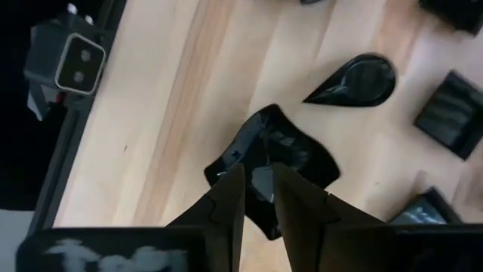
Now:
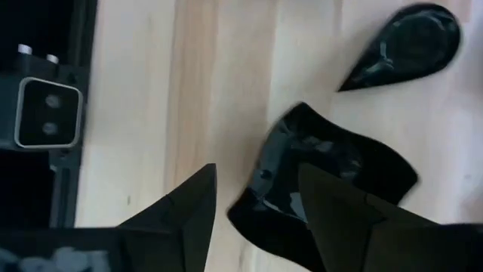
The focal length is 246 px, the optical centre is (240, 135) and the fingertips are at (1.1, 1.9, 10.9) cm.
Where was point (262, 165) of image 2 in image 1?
[235, 145]
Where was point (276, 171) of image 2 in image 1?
[245, 152]
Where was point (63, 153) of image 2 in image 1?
[78, 97]
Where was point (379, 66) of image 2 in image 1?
[337, 91]
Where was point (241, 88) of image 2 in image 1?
[234, 81]
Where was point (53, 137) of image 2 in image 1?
[78, 84]
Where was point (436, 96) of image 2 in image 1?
[371, 122]
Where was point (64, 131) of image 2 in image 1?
[87, 80]
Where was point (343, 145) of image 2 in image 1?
[300, 143]
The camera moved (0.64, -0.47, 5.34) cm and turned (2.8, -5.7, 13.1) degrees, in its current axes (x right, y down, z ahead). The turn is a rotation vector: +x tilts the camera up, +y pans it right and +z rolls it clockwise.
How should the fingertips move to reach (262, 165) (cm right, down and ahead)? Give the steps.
Same point in image 1: (235, 145)
Lens distortion: small, but the shift is too small to rely on once the turn is undone
Depth ≈ 14.6 cm
Right of the camera = (x − centre x) × depth ÷ focal length = (262 − 240) × 14.6 ÷ 246 = 1.3 cm
Down from the camera = (y − centre y) × depth ÷ focal length = (165 − 135) × 14.6 ÷ 246 = 1.8 cm
Offset = (right, down, depth) − fingertips = (1.3, 1.8, 14.6) − (1.1, 1.9, 10.9) = (0.2, -0.1, 3.7) cm
Would closing now pinch that exact spot? no
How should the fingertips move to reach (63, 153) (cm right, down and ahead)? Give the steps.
Same point in image 1: (78, 97)
Lens distortion: small
Corrected for the turn = (78, 97) rotated by (-2.8, 5.7, -13.1) degrees = (109, 144)
Parallax in x = 109 − 63 = 46 px
Pixels from centre = 109 − 240 = -131 px
Depth = (focal length × move right − pixels from centre × move ahead) ÷ parallax = (246 × 0.64 − (-131) × 5.34) ÷ 46 = (157.44 − (-699.54)) ÷ 46 = 856.98 ÷ 46 = 18.6 cm
Right of the camera = (x − centre x) × depth ÷ focal length = (63 − 240) × 18.6 ÷ 246 = -13.4 cm
Down from the camera = (y − centre y) × depth ÷ focal length = (153 − 135) × 18.6 ÷ 246 = 1.4 cm
Offset = (right, down, depth) − fingertips = (-13.4, 1.4, 18.6) − (1.1, 1.9, 10.9) = (-14.5, -0.5, 7.7) cm
Would closing now pinch that exact spot? no
